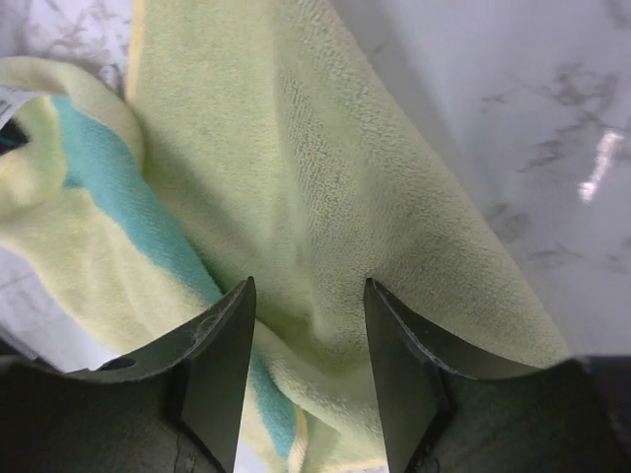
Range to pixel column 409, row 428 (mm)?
82 mm
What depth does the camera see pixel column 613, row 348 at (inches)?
5 in
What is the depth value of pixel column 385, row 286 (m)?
0.14 m
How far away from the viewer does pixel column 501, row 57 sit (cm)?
10 cm
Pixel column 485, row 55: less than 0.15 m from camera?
yes
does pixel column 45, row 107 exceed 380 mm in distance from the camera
no
